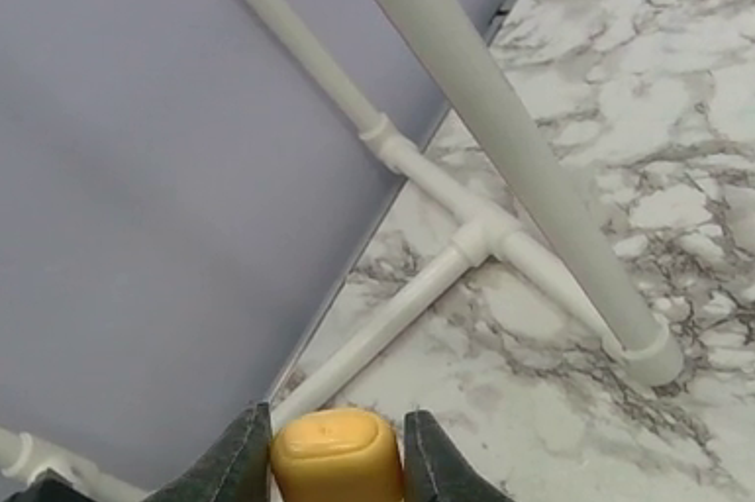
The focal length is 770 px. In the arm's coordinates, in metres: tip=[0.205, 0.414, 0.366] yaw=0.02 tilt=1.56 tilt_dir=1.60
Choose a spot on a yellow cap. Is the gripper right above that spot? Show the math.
Yellow cap: at (336, 457)
Going straight down, the gripper lands at: (340, 431)
Offset right in the picture ≈ 0.005 m
Offset up in the picture ≈ -0.011 m
Picture right, in the arm's axes = (cos(yaw), sin(yaw)) = (cos(0.02), sin(0.02)) = (1.000, 0.020)
Picture up, in the arm's axes = (-sin(yaw), cos(yaw)) = (-0.020, 1.000)
Move = offset right × picture right + offset up × picture up = 0.005 × (1.000, 0.020) + (-0.011) × (-0.020, 1.000) = (0.005, -0.011) m
Target = tip + move = (0.205, 0.414) + (0.005, -0.011) = (0.210, 0.403) m
Length of the move = √(0.005² + (-0.011)²) = 0.012 m
Lined up (within 0.02 m)? 0.012 < 0.02, so yes
